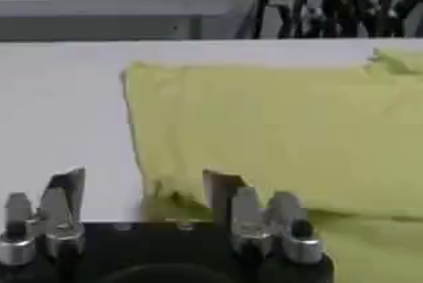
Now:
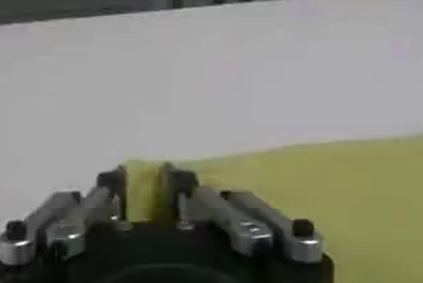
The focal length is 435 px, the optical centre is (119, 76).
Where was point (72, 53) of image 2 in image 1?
[91, 67]
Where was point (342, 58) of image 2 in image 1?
[312, 88]
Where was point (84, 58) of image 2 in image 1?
[100, 72]
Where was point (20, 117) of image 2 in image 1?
[45, 110]
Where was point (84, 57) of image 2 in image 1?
[100, 71]
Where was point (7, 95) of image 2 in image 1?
[36, 93]
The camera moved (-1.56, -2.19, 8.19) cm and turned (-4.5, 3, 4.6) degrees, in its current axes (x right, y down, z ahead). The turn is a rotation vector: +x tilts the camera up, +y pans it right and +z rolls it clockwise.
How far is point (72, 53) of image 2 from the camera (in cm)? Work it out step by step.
Match in image 1: (91, 67)
Lens distortion: small
Corrected for the turn = (91, 67) rotated by (4.5, -3, -4.6) degrees = (66, 36)
Disparity in y = 36 - 53 = -17 px
Pixels from centre = 36 - 76 = -40 px
Depth = (focal length * move down - pixels from centre * move ahead) / disparity = (435 * (-2.19) - (-40) * 8.19) / (-17) = (-952.65 - (-327.6)) / (-17) = -625.05 / (-17) = 36.8 cm
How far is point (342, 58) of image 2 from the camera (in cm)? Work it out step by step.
Match in image 1: (312, 88)
Lens distortion: small
Corrected for the turn = (312, 88) rotated by (4.5, -3, -4.6) degrees = (285, 40)
Disparity in x = 285 - 342 = -57 px
Pixels from centre = 285 - 119 = 166 px
Depth = (focal length * move right - pixels from centre * move ahead) / disparity = (435 * (-1.56) - 166 * 8.19) / (-57) = (-678.6 - 1359.54) / (-57) = -2038.14 / (-57) = 35.8 cm
